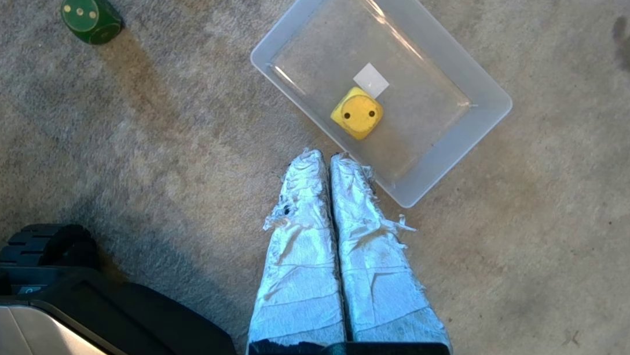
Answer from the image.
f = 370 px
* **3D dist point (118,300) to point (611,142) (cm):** 66
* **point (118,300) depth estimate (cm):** 36
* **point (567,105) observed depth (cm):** 52
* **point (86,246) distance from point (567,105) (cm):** 69
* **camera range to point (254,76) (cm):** 50
